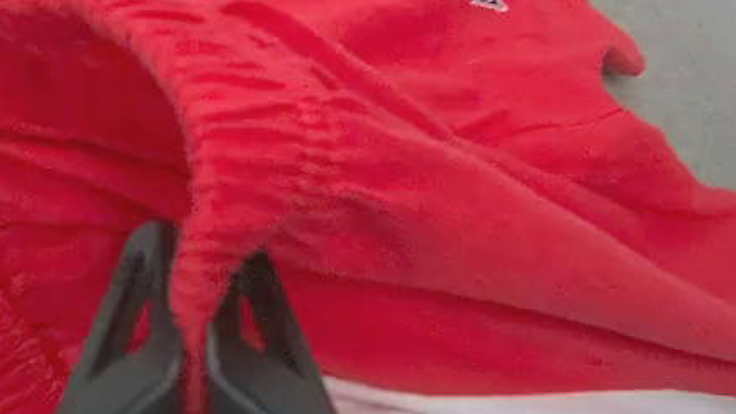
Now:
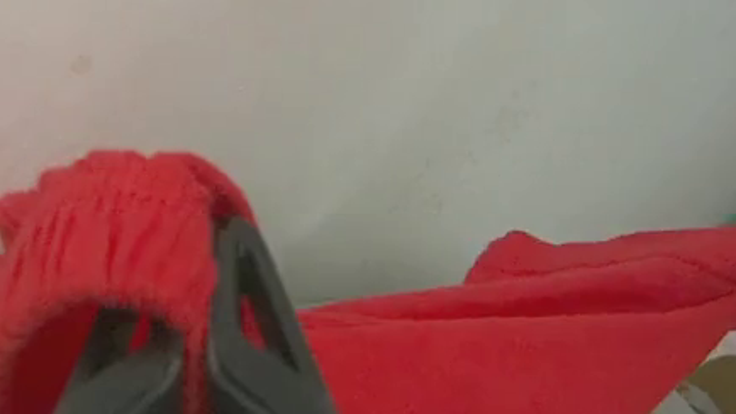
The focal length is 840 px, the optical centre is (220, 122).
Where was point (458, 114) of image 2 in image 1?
out of view
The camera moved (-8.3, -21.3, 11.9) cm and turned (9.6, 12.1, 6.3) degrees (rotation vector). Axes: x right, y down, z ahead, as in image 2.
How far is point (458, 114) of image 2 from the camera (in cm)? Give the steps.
In image 1: out of view, so can't triangulate
Depth ≈ 47.0 cm
